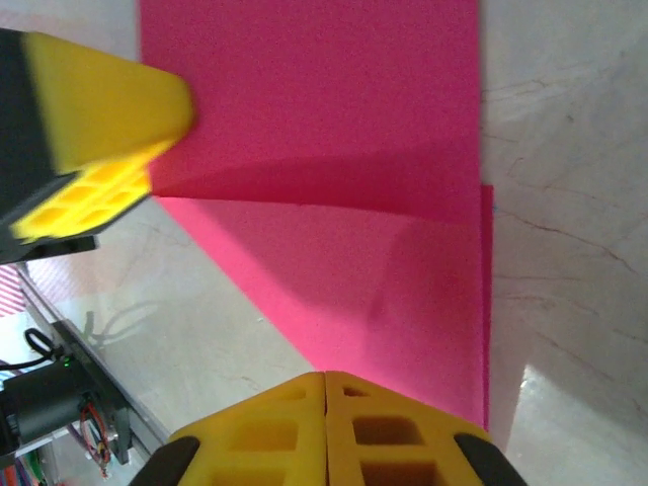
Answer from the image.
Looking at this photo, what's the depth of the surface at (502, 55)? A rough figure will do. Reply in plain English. It's 9 cm away.
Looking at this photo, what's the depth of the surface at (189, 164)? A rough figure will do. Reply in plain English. It's 13 cm away.
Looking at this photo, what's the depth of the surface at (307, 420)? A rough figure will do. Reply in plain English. It's 7 cm away.
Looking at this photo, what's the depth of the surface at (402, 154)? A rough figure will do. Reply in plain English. It's 10 cm away.
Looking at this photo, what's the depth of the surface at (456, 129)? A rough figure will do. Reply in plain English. It's 9 cm away.
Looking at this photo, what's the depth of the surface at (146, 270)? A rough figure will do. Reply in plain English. It's 25 cm away.
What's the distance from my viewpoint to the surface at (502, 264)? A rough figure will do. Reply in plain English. 9 cm, roughly.
